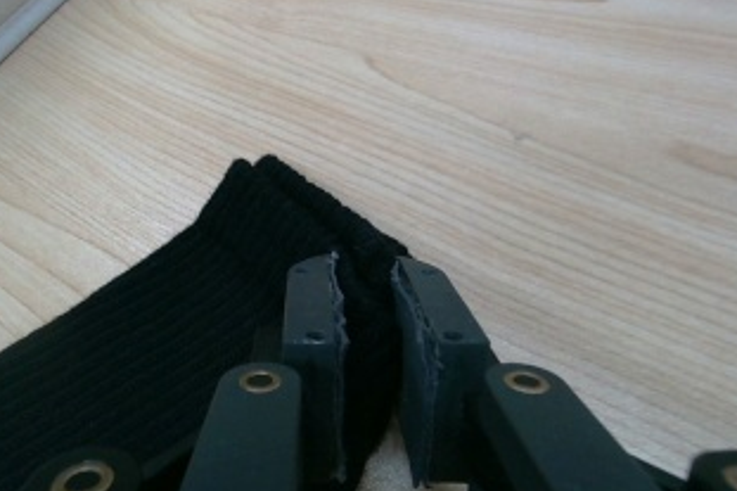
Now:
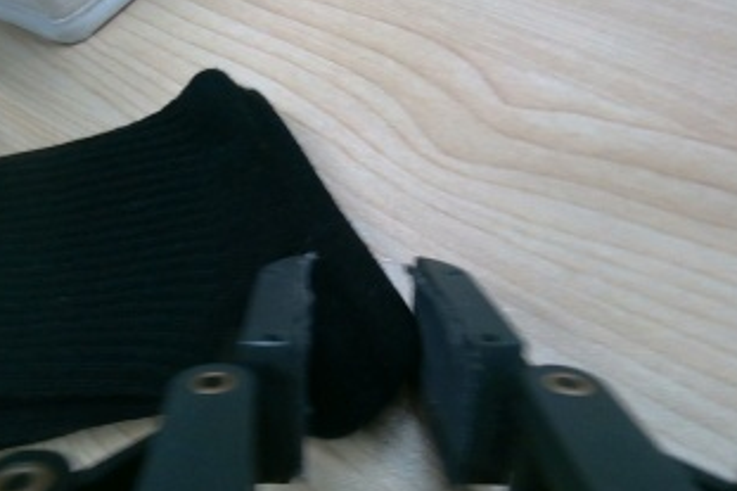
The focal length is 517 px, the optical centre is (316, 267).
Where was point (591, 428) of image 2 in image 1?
on the gripper
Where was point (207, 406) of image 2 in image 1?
on the gripper
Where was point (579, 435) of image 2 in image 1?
on the gripper
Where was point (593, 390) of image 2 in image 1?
on the gripper
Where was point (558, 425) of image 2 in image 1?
on the gripper
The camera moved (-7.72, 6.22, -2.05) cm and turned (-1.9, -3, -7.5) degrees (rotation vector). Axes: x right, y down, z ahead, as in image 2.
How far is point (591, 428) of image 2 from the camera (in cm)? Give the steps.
Same point in image 1: it moves with the camera, so can't triangulate
Estimated depth ≈ 5.9 cm
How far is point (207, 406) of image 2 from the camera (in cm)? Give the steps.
Same point in image 1: it moves with the camera, so can't triangulate
Estimated depth ≈ 6.3 cm
